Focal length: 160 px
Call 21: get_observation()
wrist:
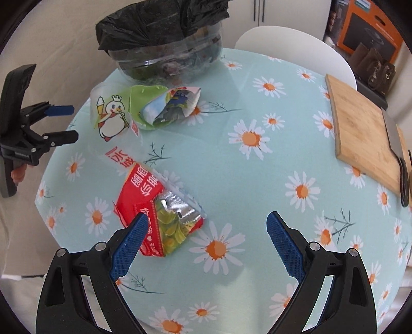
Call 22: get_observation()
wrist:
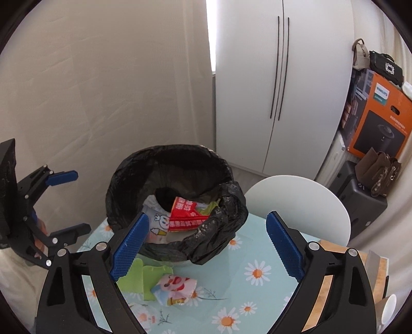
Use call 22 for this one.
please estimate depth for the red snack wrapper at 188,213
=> 31 cm
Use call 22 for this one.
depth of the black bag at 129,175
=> 32 cm
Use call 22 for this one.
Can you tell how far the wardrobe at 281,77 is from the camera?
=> 84 cm
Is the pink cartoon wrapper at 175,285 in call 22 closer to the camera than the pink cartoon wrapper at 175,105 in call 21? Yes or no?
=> no
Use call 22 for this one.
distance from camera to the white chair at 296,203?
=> 41 cm
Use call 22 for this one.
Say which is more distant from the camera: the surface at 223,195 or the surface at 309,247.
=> the surface at 223,195
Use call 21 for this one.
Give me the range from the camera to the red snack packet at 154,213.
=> 18 cm
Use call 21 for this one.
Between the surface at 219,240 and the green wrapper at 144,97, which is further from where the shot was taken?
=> the green wrapper at 144,97
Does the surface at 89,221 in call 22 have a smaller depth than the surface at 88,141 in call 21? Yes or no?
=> no
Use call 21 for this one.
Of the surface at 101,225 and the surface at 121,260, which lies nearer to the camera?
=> the surface at 121,260
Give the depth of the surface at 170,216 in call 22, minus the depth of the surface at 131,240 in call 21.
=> 23 cm
